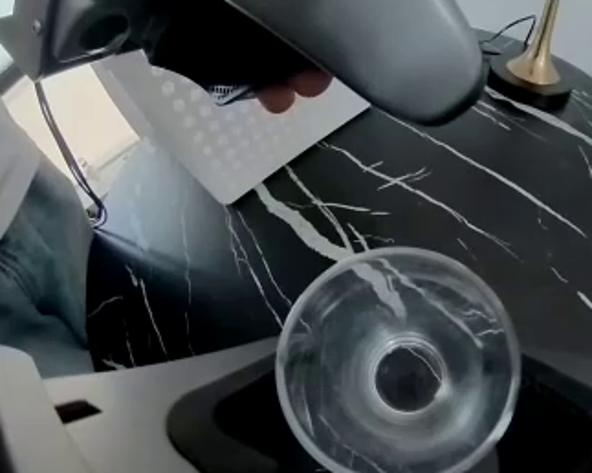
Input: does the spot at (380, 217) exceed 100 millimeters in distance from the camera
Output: yes
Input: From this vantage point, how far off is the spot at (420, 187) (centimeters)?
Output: roughly 24 centimeters
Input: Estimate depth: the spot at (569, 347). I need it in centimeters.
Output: roughly 13 centimeters
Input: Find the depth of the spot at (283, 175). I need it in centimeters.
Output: roughly 31 centimeters
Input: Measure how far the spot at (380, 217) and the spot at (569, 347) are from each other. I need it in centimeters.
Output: roughly 19 centimeters
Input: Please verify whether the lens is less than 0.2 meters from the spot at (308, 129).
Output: no
